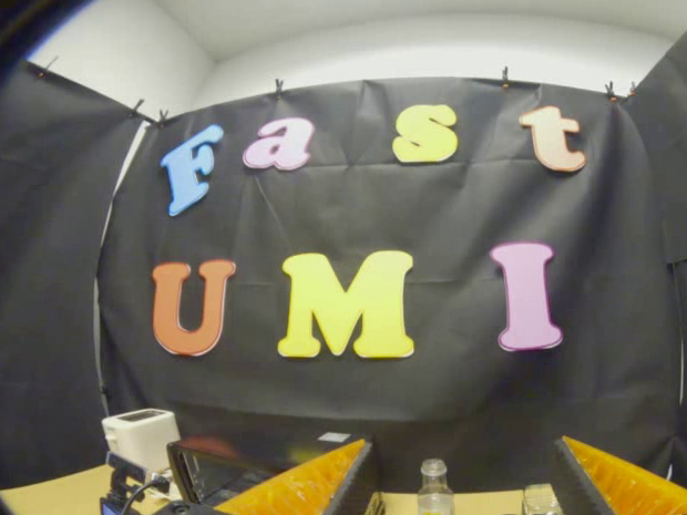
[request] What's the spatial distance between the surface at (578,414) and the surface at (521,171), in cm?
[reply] approximately 77 cm
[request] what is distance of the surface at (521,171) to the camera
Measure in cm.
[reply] approximately 89 cm
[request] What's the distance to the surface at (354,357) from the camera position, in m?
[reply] approximately 0.86 m
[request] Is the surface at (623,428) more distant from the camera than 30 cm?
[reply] yep
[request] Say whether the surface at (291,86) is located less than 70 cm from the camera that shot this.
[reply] nope
